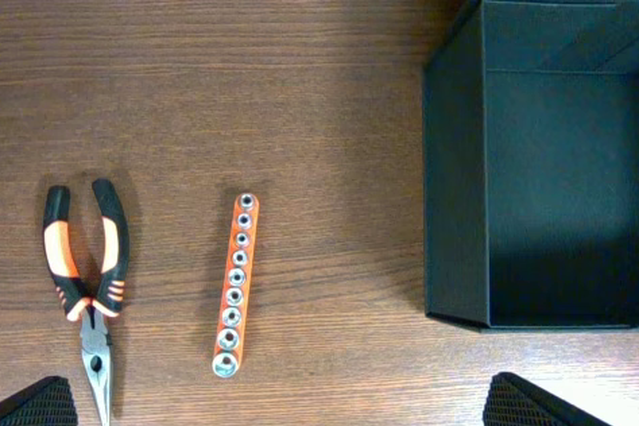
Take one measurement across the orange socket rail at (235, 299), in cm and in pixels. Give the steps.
Actual size ≈ 12.1 cm
Endpoints: (225, 377), (249, 194)
Apparent size = sqrt((249 - 225)^2 + (377 - 194)^2) = 185 px
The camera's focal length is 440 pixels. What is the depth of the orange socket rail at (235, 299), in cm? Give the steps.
Distance = focal length * actual size / apparent size = 440 * 12.1 / 185 = 28.8 cm
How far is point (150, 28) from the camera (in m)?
0.32
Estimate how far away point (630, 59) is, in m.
0.30
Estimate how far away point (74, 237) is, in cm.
30.3
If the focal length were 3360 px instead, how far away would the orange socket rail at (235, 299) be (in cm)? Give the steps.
Distance = focal length * actual size / apparent size = 3360 * 12.1 / 185 = 219.8 cm
